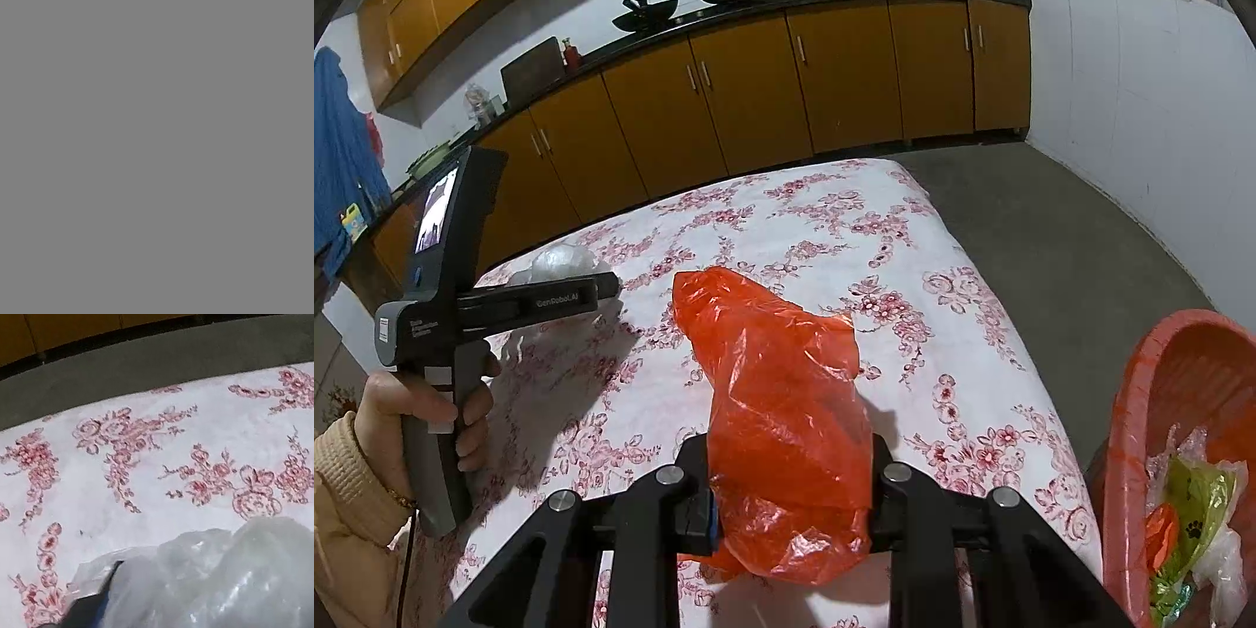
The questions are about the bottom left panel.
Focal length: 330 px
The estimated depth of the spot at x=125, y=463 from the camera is 16.9 cm.
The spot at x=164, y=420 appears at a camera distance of 18.5 cm.
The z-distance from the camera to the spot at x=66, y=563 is 13.9 cm.
